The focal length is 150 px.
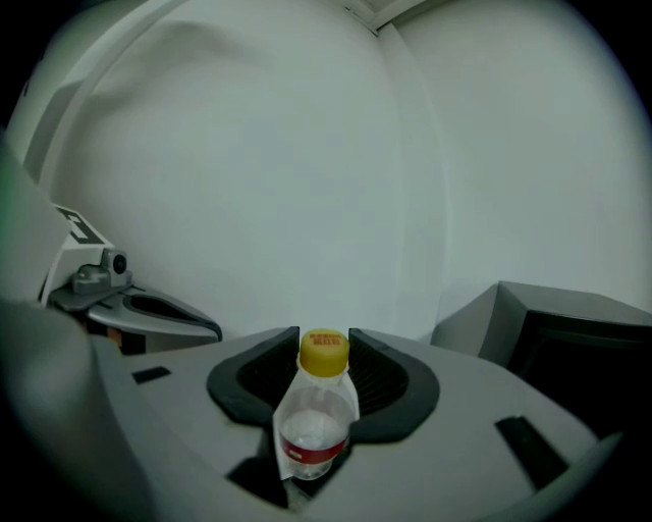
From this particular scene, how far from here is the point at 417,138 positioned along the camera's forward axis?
455mm

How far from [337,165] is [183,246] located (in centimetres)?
34.6

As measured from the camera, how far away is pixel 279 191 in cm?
25.9

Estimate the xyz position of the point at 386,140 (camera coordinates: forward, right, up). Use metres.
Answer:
(0.450, 0.218, 0.410)

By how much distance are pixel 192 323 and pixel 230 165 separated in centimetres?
24.1

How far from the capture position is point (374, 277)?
0.446m

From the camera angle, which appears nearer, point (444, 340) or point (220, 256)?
point (220, 256)

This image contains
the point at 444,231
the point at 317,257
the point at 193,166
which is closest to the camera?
the point at 193,166

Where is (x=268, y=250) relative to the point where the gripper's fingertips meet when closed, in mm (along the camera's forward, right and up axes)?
(150, -92, 62)

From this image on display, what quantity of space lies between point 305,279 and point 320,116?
374mm

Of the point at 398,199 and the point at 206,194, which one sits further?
the point at 398,199

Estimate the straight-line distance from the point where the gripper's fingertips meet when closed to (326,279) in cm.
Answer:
23.3

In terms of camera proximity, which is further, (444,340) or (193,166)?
(444,340)

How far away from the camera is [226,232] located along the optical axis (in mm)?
218

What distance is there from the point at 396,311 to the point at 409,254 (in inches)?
8.49

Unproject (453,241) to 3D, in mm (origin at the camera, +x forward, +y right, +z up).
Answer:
(423, 427, 47)

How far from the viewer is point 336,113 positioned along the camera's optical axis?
12.28 inches

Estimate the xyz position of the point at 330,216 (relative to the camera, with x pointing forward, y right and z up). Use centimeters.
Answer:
(33.2, 1.1, 8.5)

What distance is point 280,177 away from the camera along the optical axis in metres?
0.257

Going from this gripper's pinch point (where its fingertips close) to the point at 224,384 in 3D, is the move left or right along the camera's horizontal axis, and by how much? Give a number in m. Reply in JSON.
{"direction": "left", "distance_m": 0.023}

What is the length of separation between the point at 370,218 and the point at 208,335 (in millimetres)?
423

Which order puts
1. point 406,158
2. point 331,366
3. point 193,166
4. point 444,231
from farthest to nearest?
point 406,158
point 444,231
point 193,166
point 331,366

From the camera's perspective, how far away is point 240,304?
0.767 ft

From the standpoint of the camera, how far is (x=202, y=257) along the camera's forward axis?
0.200 m

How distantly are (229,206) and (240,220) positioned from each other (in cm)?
3.0

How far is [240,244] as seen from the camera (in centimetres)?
23.1

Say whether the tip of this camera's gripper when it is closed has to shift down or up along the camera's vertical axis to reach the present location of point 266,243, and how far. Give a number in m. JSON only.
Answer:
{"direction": "up", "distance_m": 0.074}
